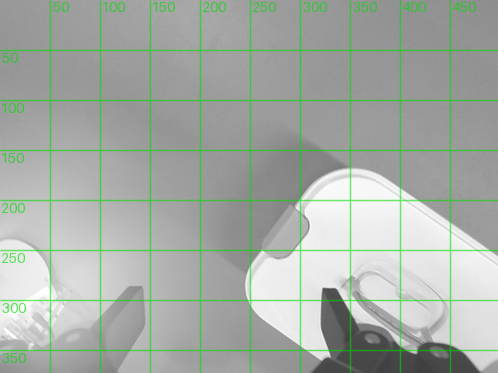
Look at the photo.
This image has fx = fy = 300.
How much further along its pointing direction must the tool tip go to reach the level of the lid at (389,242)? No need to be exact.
Still 7 inches.
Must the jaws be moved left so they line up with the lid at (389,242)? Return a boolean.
false
